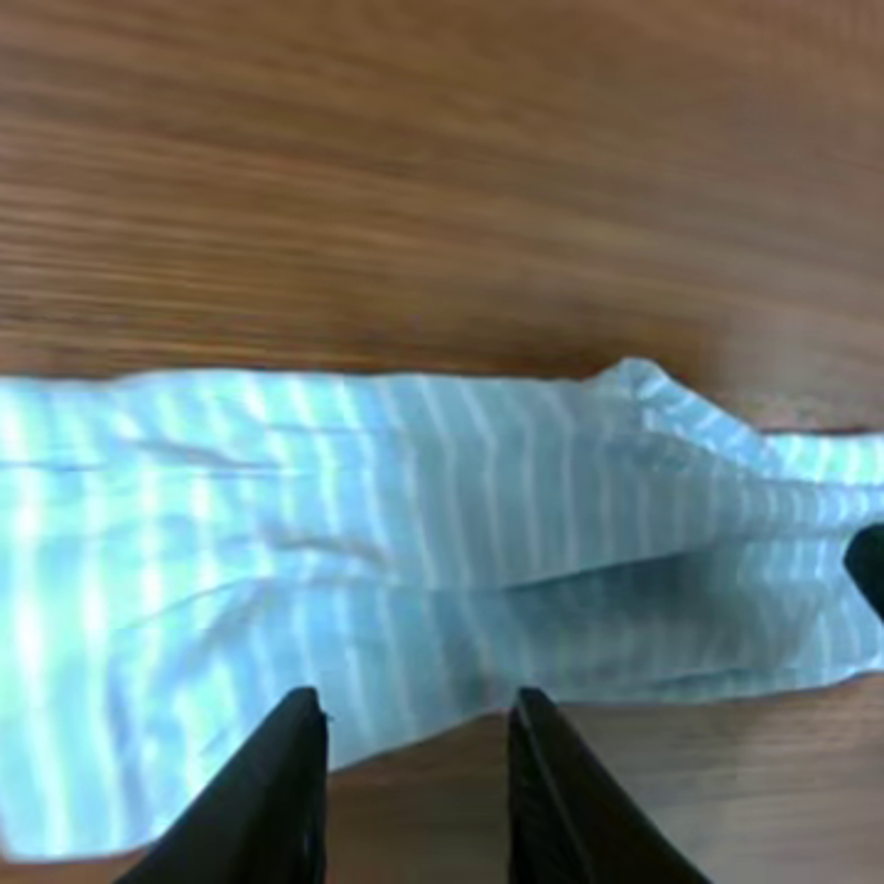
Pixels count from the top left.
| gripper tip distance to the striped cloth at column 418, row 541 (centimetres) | 10 |
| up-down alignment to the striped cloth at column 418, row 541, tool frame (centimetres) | down: 4 |
